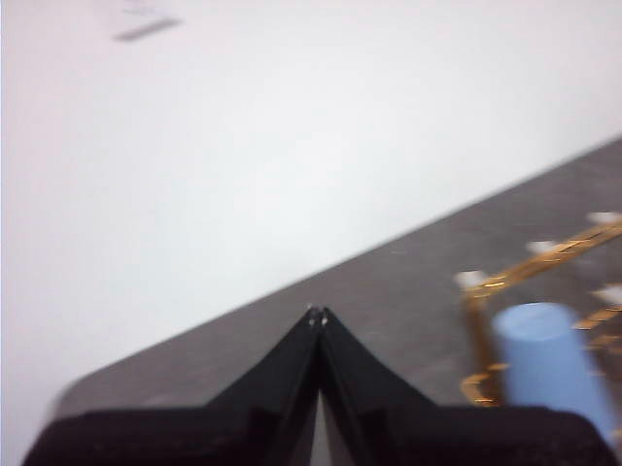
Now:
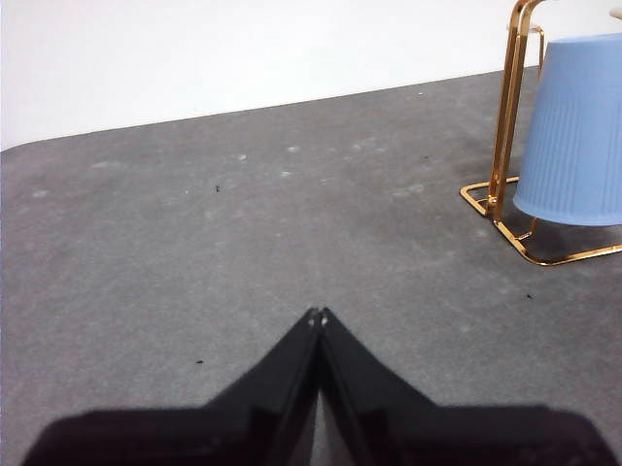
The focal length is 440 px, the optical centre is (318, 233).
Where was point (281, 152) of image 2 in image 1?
hidden
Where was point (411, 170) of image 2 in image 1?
[411, 363]
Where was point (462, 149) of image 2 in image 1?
[446, 327]
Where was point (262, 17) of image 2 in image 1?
[253, 231]
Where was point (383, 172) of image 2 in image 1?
hidden
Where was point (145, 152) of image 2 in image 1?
[182, 378]
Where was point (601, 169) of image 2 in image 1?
hidden
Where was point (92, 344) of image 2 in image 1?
out of view
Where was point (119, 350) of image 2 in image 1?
out of view
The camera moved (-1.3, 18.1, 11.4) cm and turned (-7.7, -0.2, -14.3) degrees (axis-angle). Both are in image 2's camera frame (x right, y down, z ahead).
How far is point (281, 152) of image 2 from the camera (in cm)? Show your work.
Match in image 1: hidden, so can't triangulate
Depth ≈ 54.5 cm
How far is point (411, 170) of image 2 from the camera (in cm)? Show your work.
Match in image 1: (411, 363)
Lens distortion: small
Corrected for the turn = (411, 363) rotated by (7.7, 0.2, 14.3) degrees = (383, 320)
Parallax in y = 320 - 170 = 150 px
Pixels from centre = 320 - 233 = 87 px
Depth = (focal length · move down - pixels from centre · move ahead) / parallax = (440 · 18.1 - 87 · 11.4) / 150 = (7964 - 991.8) / 150 = 6972.2 / 150 = 46.5 cm
